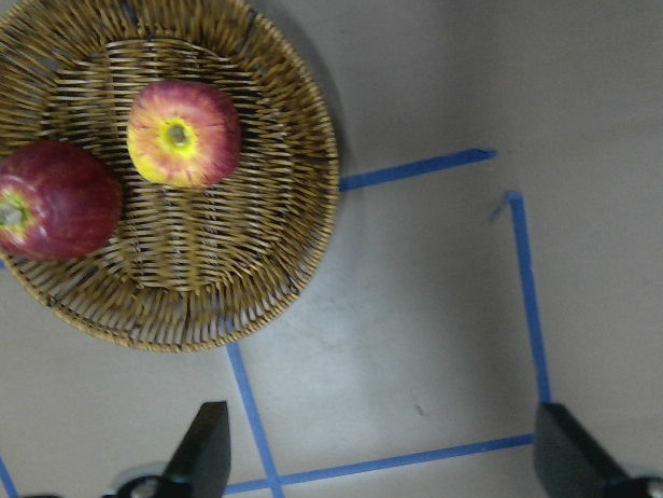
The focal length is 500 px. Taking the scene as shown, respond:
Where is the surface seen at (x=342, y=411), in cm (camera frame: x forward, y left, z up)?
(42.2, -1.0, -13.6)

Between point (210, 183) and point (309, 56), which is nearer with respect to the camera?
point (210, 183)

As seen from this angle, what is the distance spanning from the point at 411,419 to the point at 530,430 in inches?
3.95

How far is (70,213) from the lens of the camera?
0.306 m

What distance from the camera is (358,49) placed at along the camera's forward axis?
34.1 cm

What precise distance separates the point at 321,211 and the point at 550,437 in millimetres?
238

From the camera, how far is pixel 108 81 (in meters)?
0.350

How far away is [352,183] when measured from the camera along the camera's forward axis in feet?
1.206

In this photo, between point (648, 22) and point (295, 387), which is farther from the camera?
point (295, 387)

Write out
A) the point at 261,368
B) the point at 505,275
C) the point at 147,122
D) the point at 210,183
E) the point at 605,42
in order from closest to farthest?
the point at 147,122 < the point at 210,183 < the point at 605,42 < the point at 505,275 < the point at 261,368

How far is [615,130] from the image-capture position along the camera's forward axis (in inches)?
13.77

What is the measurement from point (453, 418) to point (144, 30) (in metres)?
0.377

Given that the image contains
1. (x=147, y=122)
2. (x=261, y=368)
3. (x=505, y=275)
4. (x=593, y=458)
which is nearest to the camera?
(x=593, y=458)

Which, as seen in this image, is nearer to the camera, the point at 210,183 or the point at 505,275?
the point at 210,183

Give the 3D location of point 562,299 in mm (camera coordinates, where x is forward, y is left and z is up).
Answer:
(387, -179, -39)

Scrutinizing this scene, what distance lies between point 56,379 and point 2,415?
6.5cm

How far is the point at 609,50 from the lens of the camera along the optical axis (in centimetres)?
33.5

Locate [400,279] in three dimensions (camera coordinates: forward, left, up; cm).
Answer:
(38.7, -5.3, -2.4)

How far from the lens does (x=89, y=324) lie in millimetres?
363

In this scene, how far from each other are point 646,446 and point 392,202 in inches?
12.03

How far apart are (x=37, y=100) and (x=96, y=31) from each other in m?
0.065

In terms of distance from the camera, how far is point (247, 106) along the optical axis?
1.149 feet

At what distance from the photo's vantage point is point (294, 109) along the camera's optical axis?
0.337 metres
